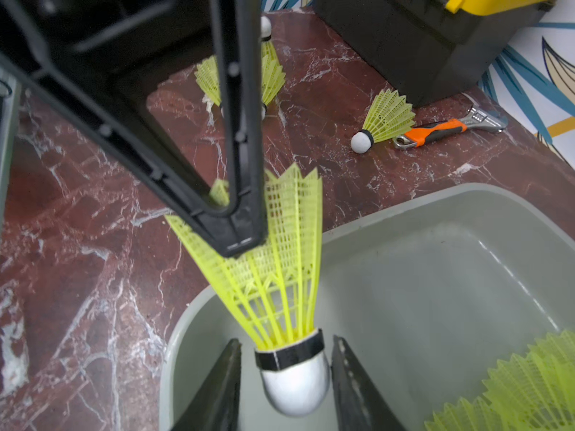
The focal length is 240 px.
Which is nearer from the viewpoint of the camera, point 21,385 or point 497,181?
point 21,385

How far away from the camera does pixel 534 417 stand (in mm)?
178

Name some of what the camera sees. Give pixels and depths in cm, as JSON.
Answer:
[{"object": "orange-handled wrench", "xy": [443, 130], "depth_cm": 35.2}]

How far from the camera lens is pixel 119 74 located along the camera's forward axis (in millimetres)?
71

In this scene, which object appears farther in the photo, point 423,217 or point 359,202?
point 359,202

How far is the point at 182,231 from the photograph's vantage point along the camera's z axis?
9.1 centimetres

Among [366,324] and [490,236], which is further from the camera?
[490,236]

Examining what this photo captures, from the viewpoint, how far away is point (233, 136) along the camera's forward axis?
67 millimetres

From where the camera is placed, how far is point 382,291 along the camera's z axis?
9.69 inches

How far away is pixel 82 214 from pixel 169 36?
0.280m

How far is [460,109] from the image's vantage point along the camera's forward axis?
39.9cm

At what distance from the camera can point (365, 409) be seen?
0.063 metres

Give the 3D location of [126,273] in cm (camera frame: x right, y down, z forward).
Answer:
(-16.0, 5.3, 23.9)

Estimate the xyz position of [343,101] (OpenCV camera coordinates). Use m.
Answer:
(0.090, -0.170, 0.387)

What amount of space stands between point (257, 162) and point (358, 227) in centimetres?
15.8

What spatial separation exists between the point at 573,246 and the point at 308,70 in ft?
1.296

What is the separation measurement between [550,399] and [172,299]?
0.324 metres

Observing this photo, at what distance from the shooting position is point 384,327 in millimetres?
231
